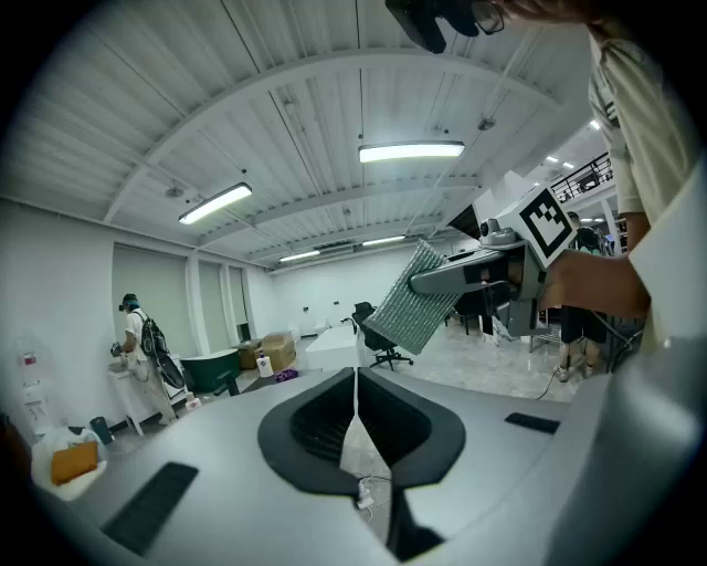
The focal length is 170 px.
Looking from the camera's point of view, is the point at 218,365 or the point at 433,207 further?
the point at 433,207

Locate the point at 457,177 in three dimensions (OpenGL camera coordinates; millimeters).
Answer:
(1886, 1915, -2389)

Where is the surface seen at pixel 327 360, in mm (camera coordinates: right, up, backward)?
(-346, -1072, -2198)

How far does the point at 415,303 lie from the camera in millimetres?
194

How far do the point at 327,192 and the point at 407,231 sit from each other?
2.799 metres

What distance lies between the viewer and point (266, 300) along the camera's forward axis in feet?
16.982

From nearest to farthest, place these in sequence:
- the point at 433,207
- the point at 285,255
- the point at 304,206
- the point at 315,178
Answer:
the point at 315,178 → the point at 304,206 → the point at 433,207 → the point at 285,255

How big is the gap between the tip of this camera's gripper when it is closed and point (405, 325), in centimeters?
10.6

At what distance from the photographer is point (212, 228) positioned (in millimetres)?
2538

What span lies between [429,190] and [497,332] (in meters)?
2.583

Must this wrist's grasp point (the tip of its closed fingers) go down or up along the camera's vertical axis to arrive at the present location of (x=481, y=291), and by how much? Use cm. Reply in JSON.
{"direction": "up", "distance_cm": 4.4}

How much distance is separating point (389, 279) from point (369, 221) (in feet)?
6.352

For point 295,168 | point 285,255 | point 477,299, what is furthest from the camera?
point 285,255

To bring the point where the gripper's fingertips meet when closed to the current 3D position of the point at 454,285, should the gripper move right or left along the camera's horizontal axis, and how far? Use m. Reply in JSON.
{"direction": "right", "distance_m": 0.101}

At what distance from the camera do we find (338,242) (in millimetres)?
4794

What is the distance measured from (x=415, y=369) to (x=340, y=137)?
311.3 cm

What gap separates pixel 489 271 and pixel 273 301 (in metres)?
5.803

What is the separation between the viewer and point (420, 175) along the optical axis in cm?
233.4

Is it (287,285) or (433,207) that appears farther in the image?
(287,285)

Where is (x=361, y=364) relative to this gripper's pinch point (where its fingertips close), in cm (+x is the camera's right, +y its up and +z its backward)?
(13.7, -117.5, -230.4)

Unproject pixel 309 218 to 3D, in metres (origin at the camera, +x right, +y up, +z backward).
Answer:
(-0.867, 1.351, -3.223)

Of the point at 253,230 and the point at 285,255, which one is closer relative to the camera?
the point at 253,230

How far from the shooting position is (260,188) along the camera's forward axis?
198.2 cm

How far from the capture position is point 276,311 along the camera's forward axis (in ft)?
17.064

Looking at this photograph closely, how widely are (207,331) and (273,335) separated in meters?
1.491

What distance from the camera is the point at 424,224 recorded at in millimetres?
4110

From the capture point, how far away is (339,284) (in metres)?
5.145
